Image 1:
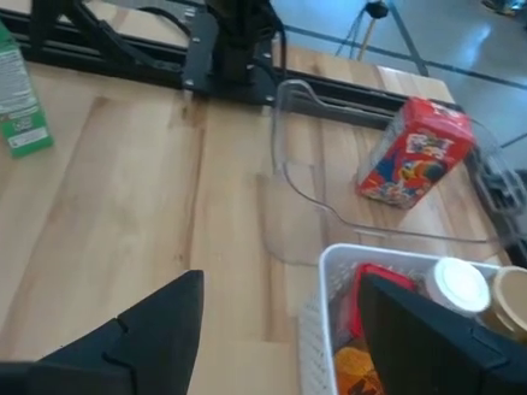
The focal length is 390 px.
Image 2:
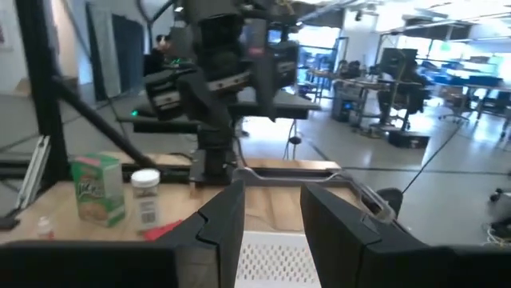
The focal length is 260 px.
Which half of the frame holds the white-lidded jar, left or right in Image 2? left
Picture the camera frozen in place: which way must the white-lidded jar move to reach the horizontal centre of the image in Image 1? left
